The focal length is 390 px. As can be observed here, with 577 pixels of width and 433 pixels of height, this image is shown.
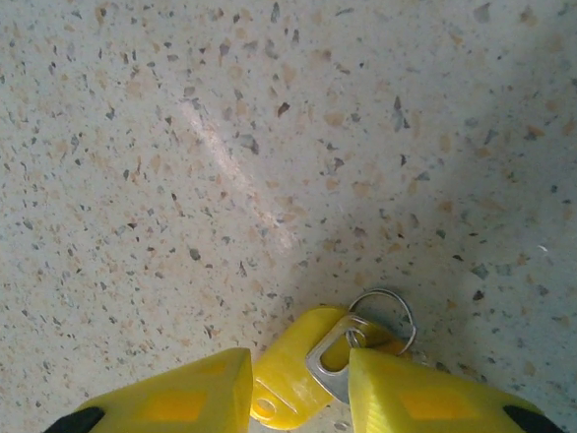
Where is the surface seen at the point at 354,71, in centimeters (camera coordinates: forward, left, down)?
(8.1, -1.4, -3.0)

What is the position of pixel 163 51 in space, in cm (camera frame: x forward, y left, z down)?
(9.7, 3.1, -4.1)

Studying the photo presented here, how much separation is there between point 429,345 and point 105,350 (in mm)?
111

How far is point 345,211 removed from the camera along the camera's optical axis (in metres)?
0.09

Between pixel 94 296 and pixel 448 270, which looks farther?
pixel 94 296

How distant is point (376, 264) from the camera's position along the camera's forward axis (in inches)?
3.51

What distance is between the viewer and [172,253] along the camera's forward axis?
0.370ft

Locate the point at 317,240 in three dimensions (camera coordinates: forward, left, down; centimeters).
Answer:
(9.4, -0.7, 0.6)

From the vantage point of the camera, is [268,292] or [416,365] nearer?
[416,365]

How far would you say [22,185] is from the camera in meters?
0.13

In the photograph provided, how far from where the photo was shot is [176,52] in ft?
0.32

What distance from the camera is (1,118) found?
12.7 centimetres

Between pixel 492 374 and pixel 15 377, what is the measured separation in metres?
0.19

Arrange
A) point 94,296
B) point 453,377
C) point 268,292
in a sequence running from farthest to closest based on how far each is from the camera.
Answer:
1. point 94,296
2. point 268,292
3. point 453,377

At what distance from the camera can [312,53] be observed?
3.27 inches

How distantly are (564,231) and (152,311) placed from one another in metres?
0.11

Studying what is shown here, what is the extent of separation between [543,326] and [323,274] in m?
0.05

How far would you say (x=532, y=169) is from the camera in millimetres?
72

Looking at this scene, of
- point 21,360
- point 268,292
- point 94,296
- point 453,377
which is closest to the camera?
point 453,377

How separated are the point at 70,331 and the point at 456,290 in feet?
0.44

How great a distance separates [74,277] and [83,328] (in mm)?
20

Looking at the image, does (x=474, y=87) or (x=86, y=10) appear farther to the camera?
(x=86, y=10)

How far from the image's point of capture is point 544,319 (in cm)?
7.8
